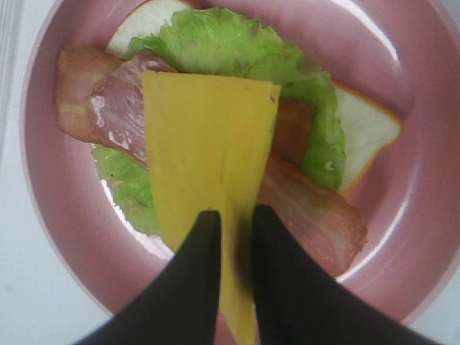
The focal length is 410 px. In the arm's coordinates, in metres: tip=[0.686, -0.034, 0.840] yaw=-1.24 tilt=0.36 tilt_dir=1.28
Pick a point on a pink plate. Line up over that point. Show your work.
Pink plate: at (357, 11)
Where the gripper would land: (261, 190)
Gap right in the image ≈ 0.033 m
Gap up in the image ≈ 0.072 m
Image right, in the arm's axes = (cos(yaw), sin(yaw)) = (cos(-1.24), sin(-1.24)) = (0.325, -0.946)
Image up, in the arm's axes = (-sin(yaw), cos(yaw)) = (0.946, 0.325)
Move = gap right · image right + gap up · image up = 0.033 · (0.325, -0.946) + 0.072 · (0.946, 0.325) = (0.079, -0.008) m
Target = tip + move = (0.686, -0.034) + (0.079, -0.008) = (0.765, -0.042) m
Distance to move = √(0.079² + (-0.008)²) = 0.079 m
Lined up already (within 0.02 m)? 0.079 ≥ 0.02, so no
